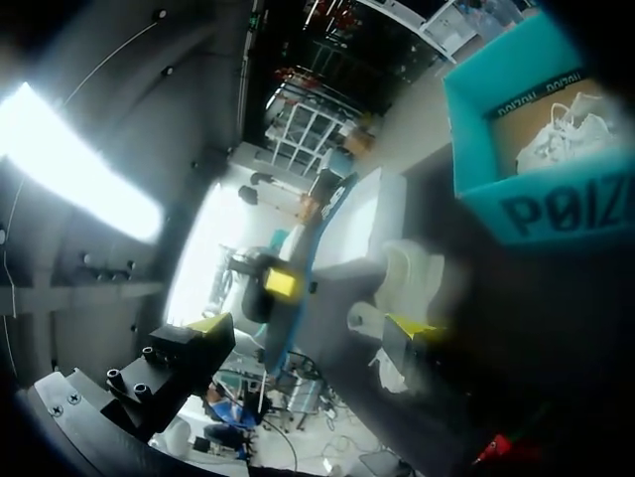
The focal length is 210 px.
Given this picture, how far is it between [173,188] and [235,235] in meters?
1.781

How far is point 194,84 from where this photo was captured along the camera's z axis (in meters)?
2.383

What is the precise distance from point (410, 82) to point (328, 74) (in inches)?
71.01

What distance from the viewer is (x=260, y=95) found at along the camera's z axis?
3840 millimetres

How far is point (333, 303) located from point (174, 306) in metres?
4.566

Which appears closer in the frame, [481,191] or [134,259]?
[481,191]

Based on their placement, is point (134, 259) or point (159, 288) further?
point (159, 288)

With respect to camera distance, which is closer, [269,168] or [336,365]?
[336,365]

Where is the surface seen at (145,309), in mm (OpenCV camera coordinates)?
(-3997, 1686, 3673)

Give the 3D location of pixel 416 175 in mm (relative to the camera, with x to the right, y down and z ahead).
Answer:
(304, -185, 534)

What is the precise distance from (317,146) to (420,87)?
2.377m

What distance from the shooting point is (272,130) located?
3788 mm

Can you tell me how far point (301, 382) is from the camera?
1674mm

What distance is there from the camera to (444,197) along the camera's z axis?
15.76 inches

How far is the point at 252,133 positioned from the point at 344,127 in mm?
2866

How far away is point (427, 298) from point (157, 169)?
400.3cm

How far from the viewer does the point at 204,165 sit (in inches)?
175.90

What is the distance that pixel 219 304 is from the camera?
4.722 feet

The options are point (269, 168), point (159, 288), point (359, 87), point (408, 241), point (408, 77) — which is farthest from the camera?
point (269, 168)

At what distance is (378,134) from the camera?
2.910m

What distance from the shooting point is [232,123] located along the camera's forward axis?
3.993 meters

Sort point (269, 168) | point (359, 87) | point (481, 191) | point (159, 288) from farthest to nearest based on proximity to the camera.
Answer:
point (269, 168) → point (159, 288) → point (359, 87) → point (481, 191)

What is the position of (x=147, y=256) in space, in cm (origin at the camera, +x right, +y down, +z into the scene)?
(-350.1, 37.2, 347.1)
